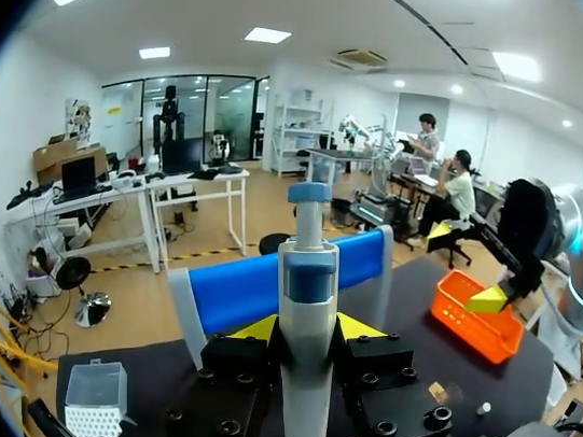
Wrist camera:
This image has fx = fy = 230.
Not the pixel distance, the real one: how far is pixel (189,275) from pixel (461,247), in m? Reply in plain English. They're about 3.30 meters apart.
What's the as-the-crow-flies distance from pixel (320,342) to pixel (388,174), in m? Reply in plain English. Close to 3.10 meters.
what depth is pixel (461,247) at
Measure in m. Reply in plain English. Roughly 2.45 meters.
